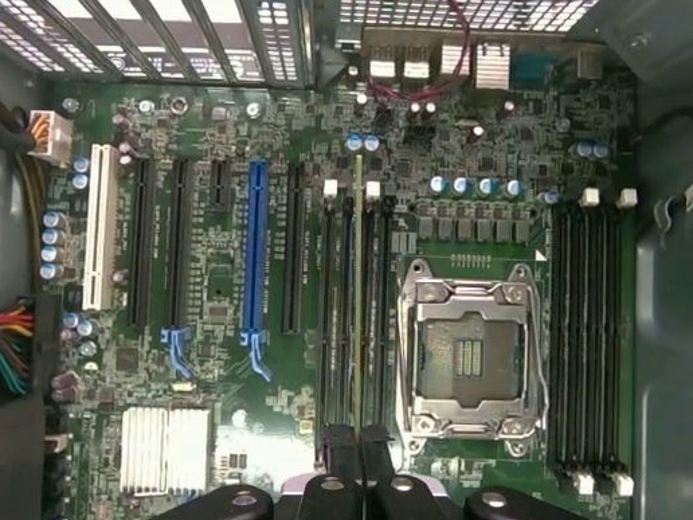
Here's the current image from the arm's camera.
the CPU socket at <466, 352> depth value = 29 centimeters
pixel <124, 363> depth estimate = 28 centimeters
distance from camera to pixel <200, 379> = 28 centimeters
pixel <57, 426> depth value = 28 centimeters
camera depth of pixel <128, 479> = 27 centimeters
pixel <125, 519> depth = 28 centimeters
